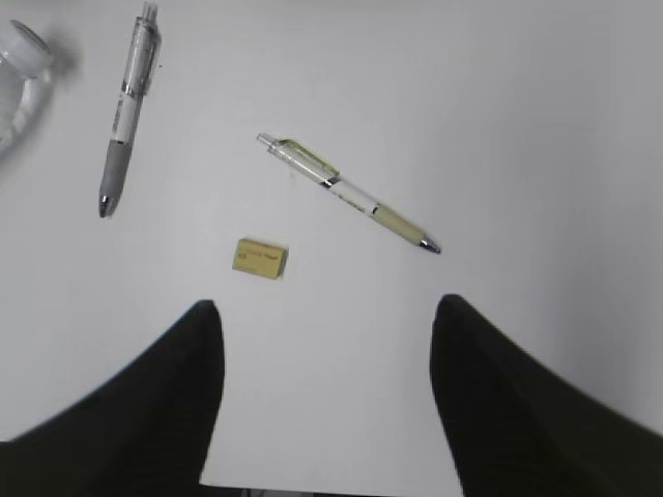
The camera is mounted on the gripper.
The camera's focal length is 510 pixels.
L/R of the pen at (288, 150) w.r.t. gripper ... Left.
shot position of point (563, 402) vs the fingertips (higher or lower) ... Lower.
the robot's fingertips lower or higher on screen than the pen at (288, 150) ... Lower.
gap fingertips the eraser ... 23.2 centimeters.
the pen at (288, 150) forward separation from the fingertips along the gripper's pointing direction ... 23.2 centimeters.
